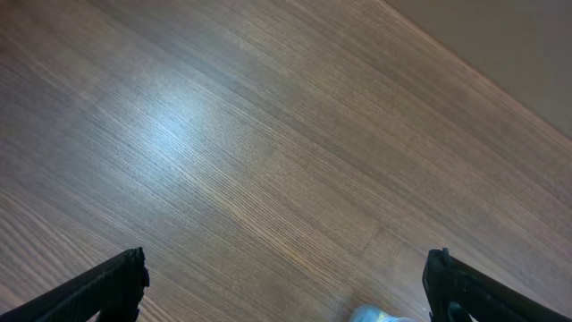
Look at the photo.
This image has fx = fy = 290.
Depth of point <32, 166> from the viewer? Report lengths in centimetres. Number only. 32.7
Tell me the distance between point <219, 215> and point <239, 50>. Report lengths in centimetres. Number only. 22.2
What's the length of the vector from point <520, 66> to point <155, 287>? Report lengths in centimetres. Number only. 56.1
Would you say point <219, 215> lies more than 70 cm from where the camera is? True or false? false
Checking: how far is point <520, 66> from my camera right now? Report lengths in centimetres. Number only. 41.2
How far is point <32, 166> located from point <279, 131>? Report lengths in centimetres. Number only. 28.8
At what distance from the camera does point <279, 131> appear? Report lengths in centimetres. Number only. 37.8
